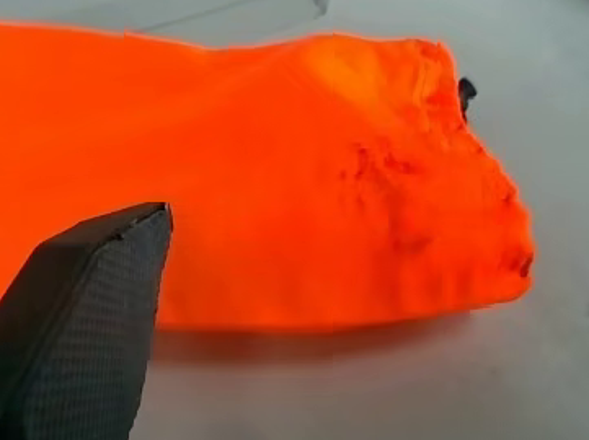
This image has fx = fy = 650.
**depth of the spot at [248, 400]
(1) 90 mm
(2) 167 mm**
(2)

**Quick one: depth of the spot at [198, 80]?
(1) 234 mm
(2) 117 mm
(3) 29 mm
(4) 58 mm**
(1)

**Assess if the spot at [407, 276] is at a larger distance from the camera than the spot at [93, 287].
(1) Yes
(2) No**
(1)

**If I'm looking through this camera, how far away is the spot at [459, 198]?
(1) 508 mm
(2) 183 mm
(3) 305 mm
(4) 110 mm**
(2)

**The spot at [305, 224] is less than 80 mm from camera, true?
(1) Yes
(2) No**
(2)

